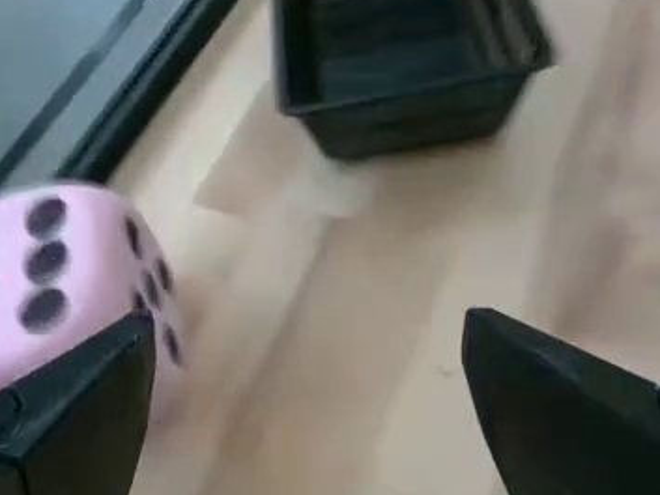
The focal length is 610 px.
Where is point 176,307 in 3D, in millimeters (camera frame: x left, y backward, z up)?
(65, -252, -25)

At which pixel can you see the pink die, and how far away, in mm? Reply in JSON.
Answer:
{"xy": [38, 307], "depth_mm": 190}

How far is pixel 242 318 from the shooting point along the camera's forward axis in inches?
10.50

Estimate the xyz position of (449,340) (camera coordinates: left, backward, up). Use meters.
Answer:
(-0.046, -0.247, -0.037)

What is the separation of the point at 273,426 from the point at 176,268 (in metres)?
0.091

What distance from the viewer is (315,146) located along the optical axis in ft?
1.012

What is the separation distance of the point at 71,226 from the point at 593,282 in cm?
20.0

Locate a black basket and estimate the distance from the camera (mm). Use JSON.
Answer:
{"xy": [404, 15], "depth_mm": 340}

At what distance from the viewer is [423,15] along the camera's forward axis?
0.337 m

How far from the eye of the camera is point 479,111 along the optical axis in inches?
10.71

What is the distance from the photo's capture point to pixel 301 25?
32.4cm

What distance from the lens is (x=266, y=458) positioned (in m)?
0.235

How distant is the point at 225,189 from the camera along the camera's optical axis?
0.304m

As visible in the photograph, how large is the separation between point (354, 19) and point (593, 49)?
4.92 inches

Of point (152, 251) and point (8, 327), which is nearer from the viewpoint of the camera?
point (8, 327)

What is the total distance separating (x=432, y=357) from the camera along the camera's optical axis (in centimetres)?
24.5

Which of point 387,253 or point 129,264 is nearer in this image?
point 129,264

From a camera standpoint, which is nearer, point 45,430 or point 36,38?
point 45,430
